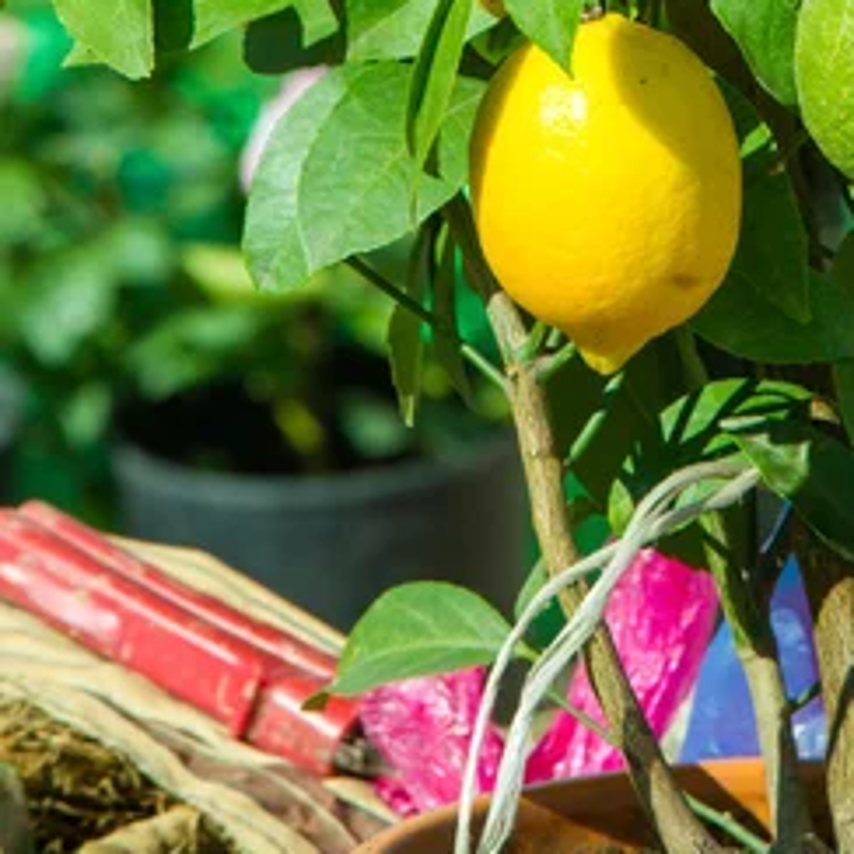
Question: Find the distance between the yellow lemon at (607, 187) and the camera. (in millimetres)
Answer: 979 millimetres

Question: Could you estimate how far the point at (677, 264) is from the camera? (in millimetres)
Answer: 986 millimetres

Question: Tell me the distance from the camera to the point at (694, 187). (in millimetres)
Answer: 988 millimetres

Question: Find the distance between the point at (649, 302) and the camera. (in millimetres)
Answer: 990 millimetres

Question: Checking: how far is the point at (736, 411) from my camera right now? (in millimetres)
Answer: 1106 millimetres

